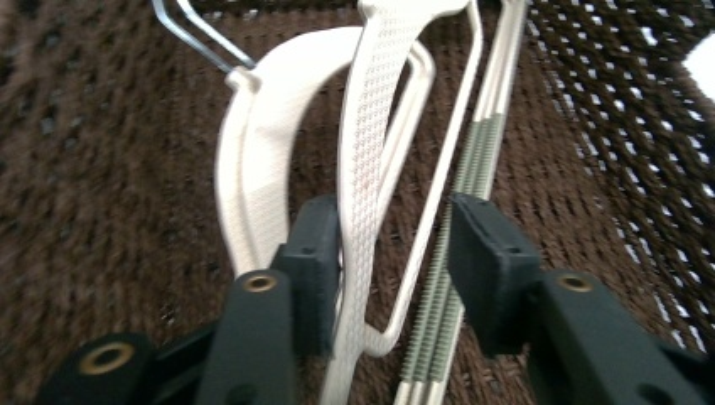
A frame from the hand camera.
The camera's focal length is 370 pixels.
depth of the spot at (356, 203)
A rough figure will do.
~9 centimeters
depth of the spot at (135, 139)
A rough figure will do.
~16 centimeters
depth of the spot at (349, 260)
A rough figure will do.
~9 centimeters
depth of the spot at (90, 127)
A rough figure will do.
~12 centimeters
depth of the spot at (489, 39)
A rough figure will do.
~26 centimeters
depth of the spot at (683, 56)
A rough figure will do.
~17 centimeters
